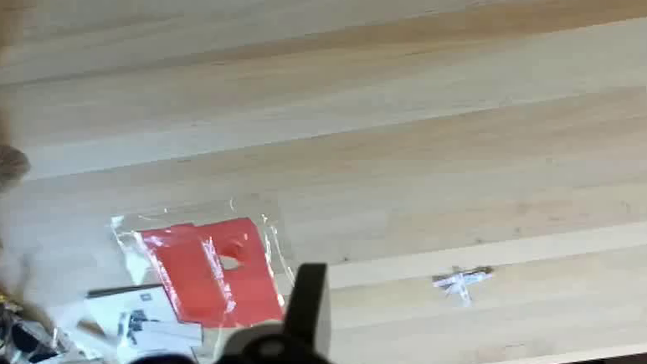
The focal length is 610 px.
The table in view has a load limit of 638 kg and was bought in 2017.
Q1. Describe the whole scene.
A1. A pale wooden surface with visible planks fills most of the view. At the lower left are a red item in clear plastic, some papers and other clutter, and a small whitish, shiny scrap lies alone at the lower right. A black part, likely of the gripper, sticks up from the bottom edge.

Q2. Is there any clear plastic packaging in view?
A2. Yes, there is.

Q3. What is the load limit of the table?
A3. 638 kg

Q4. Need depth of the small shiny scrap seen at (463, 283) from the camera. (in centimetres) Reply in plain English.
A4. The camera sees the small shiny scrap seen at (463, 283) at a depth of 70.8 cm.

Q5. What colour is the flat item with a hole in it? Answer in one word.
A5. Red

